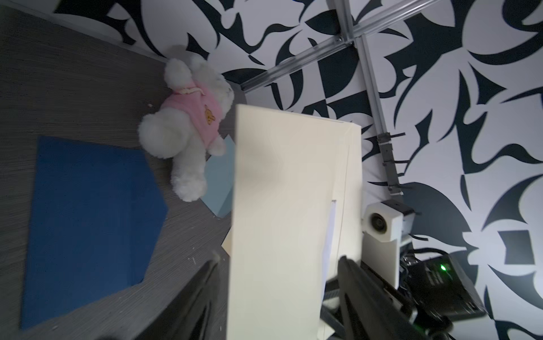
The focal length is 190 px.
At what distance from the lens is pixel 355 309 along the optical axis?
0.079m

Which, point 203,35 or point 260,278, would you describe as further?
point 203,35

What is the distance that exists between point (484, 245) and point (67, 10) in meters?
1.089

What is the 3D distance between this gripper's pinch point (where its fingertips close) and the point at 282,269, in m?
0.045

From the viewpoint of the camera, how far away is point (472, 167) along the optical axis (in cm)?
54.6

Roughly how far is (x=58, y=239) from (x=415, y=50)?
87.3cm

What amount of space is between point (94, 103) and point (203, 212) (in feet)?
0.940

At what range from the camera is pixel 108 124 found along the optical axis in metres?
0.331

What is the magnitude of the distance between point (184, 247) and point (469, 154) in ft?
2.591

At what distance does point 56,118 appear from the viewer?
27.5cm

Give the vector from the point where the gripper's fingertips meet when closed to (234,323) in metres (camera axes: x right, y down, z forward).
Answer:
(-0.026, 0.044, 0.024)

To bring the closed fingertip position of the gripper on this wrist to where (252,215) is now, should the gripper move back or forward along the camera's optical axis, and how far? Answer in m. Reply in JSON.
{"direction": "forward", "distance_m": 0.019}

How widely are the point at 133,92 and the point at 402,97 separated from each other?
0.715 meters

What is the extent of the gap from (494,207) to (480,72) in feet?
1.167

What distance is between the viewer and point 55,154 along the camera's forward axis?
26.6 cm

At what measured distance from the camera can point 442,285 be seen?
0.208 m

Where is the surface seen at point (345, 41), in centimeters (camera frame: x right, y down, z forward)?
(22.3, -36.7, 61.2)

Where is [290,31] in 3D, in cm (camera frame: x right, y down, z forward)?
(4.1, -36.0, 55.3)

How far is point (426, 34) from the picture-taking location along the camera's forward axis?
55.1cm

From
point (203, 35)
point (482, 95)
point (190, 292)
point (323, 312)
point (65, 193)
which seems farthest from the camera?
point (482, 95)

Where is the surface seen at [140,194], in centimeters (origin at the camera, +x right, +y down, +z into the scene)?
(-25.0, 5.4, 34.7)

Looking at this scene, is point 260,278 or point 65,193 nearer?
point 260,278

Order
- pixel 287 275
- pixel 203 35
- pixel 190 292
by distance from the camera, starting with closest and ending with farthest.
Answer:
pixel 190 292 → pixel 287 275 → pixel 203 35

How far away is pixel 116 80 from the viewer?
0.359 meters

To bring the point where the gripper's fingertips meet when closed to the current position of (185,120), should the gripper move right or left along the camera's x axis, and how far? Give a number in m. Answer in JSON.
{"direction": "left", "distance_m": 0.174}

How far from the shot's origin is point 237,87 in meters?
0.750

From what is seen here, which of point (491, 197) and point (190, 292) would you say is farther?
point (491, 197)
